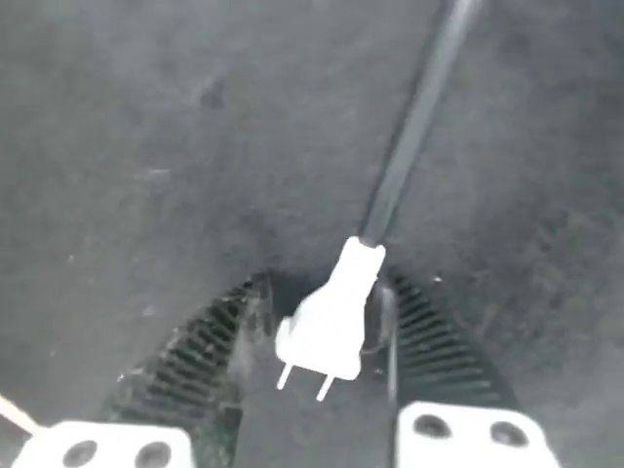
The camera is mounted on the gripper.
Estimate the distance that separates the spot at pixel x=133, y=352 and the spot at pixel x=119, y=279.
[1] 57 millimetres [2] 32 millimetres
2
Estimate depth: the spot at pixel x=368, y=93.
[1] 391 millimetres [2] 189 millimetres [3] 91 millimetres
3
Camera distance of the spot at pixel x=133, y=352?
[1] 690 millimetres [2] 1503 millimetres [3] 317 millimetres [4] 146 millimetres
4
